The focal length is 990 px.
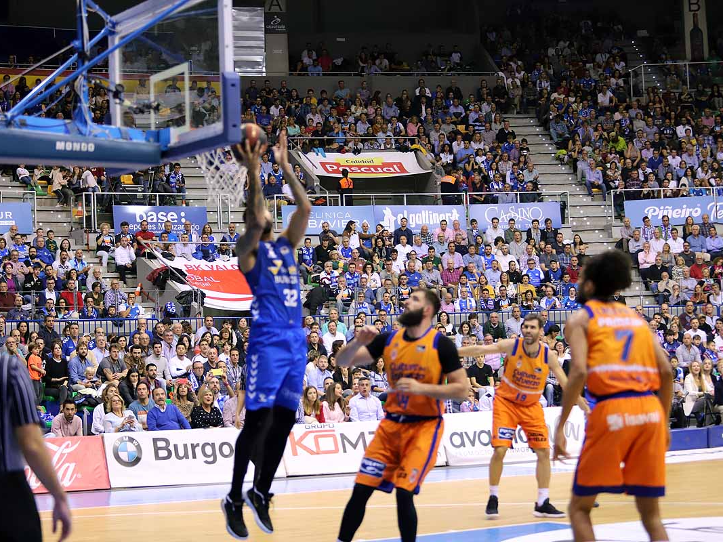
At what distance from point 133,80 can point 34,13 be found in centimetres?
2635

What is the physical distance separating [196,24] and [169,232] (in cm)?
1373

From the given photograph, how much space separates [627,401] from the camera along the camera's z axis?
240 inches

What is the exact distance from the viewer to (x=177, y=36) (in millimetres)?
8309

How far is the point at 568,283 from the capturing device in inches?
891

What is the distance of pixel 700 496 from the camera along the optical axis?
37.5 feet

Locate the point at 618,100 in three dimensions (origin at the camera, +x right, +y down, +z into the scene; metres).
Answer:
(8.17, -5.41, 31.57)

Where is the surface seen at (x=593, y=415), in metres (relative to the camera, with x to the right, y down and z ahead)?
(1.44, 0.89, 6.14)

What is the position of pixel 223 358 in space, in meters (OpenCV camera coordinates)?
(-2.37, 1.49, 16.99)

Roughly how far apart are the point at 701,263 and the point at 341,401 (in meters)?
11.4

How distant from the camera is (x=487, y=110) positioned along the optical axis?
30.4 m

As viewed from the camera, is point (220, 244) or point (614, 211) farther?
point (614, 211)

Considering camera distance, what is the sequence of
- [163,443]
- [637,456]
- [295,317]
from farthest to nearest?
[163,443]
[295,317]
[637,456]

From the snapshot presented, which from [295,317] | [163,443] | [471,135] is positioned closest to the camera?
[295,317]

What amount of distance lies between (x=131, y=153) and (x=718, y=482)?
891 cm

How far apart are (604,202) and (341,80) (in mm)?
9223

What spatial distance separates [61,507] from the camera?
495cm

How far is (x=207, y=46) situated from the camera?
8086mm

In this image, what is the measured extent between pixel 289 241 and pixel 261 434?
1.41 m

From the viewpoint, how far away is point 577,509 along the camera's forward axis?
6.13 metres

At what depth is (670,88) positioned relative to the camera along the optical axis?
105 ft

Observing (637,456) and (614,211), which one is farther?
(614,211)
